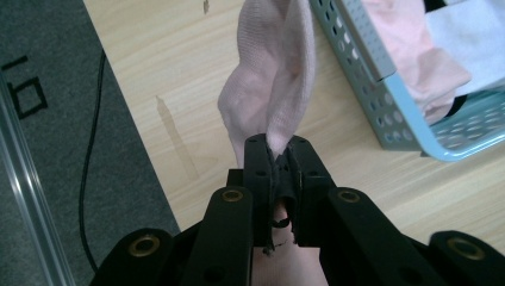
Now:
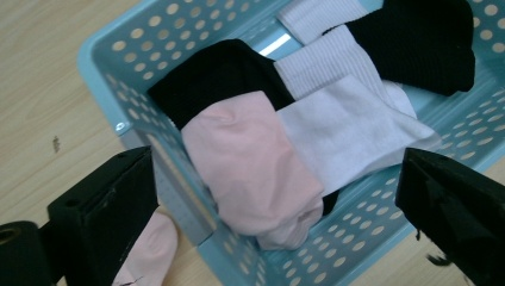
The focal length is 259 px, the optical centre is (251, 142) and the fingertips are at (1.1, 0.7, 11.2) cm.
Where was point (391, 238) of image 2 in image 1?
out of view
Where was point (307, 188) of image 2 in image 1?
[457, 75]
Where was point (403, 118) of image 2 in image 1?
out of view
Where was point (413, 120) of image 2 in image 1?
out of view
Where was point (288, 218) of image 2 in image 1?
[434, 97]
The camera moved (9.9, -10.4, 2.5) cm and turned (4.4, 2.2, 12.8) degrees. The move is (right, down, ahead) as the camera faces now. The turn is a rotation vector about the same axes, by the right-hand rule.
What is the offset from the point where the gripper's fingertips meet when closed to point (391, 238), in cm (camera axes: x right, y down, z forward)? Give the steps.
Same point in image 1: out of view, so can't triangulate
Estimated depth: about 14.1 cm
Right of the camera = (x - centre x) * depth / focal length = (391 - 251) * 14.1 / 259 = 7.6 cm
Down from the camera = (y - centre y) * depth / focal length = (238 - 142) * 14.1 / 259 = 5.2 cm
From the fingertips = (right, down, depth) - fingertips = (7.6, 5.2, 14.1) - (1.1, 0.7, 11.2) = (6.5, 4.5, 2.9) cm
Between the fingers? no
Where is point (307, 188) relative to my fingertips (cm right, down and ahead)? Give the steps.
Same point in image 1: (457, 75)
Lens distortion: small
With the camera's turn undone = (457, 75) rotated by (-4.4, -2.2, -12.8) degrees = (420, 57)
Shift in y = 57 - 188 = -131 px
Pixels from centre = 57 - 142 = -85 px
Depth = (focal length * move down - pixels from centre * move ahead) / shift = (259 * (-10.4) - (-85) * 2.5) / (-131) = (-2693.6 - (-212.5)) / (-131) = -2481.1 / (-131) = 18.9 cm
Right of the camera = (x - centre x) * depth / focal length = (307 - 251) * 18.9 / 259 = 4.1 cm
Down from the camera = (y - centre y) * depth / focal length = (188 - 142) * 18.9 / 259 = 3.4 cm
From the fingertips = (right, down, depth) - fingertips = (4.1, 3.4, 18.9) - (1.1, 0.7, 11.2) = (3.0, 2.7, 7.7) cm
Between the fingers? no
